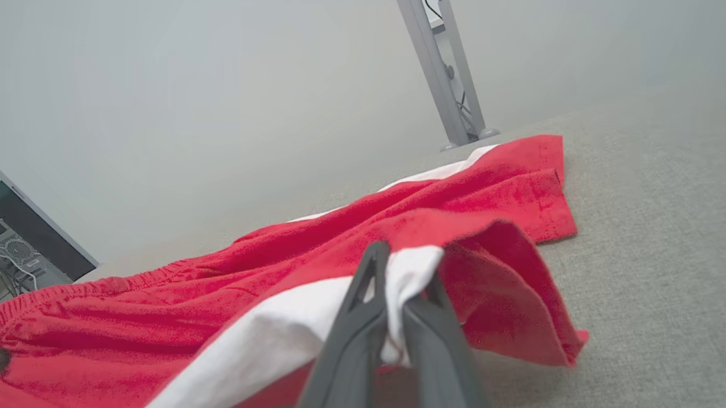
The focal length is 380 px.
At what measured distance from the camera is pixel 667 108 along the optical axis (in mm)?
296

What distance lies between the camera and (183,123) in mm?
747

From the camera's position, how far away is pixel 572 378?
162 millimetres

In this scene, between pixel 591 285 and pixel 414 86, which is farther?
pixel 414 86

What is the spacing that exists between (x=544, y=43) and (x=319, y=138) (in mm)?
406

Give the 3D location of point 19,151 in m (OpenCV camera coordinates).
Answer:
(-0.716, -0.110, 0.834)

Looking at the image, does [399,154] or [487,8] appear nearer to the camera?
[487,8]

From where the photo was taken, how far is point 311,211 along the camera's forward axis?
1.374 feet

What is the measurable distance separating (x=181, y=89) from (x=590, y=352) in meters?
0.743

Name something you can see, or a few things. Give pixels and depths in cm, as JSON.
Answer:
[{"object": "garment", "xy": [516, 178], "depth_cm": 26.4}]

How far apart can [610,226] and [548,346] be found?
0.400 ft

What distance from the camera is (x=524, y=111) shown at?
0.637 m

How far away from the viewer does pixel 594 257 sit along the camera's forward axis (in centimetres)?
20.7

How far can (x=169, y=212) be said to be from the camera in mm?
870

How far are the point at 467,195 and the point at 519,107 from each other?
0.433 meters

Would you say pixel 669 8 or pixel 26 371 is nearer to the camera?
pixel 26 371

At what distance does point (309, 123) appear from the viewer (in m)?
0.708

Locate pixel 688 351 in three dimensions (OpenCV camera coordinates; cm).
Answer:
(13.9, 6.3, 14.9)
